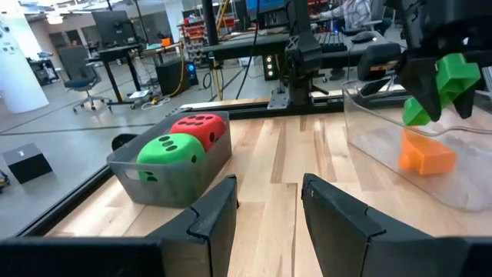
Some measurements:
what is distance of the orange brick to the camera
13 inches
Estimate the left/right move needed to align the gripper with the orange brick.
Right: 9 inches
